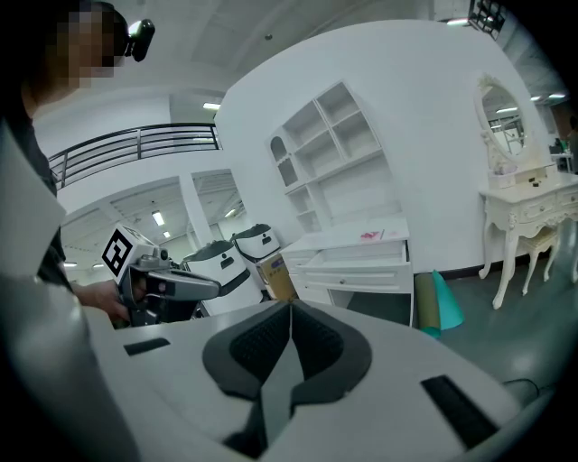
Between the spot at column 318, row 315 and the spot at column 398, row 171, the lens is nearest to the spot at column 318, row 315.
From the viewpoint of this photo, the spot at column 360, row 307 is 113.2 centimetres away.
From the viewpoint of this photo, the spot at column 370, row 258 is 76.6 centimetres away.
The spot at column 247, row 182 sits 225.2 centimetres from the camera.
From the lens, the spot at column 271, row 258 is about 149.7 centimetres away.
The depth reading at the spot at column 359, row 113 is 75.2 centimetres.
